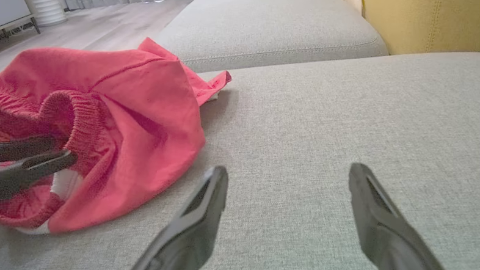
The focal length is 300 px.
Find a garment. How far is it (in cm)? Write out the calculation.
Position in the image: (113, 102)
Opposite edges: (50, 48), (142, 203)
Apparent span = √((142 − 50)² + (203 − 48)²) = 180 px
Physical span ≈ 12.5 cm
Distance = focal length × physical span ÷ apparent span = 300 × 12.5 ÷ 180 = 20.8 cm
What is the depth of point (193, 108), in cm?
22.5
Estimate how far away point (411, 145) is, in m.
0.241
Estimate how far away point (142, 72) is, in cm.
20.9
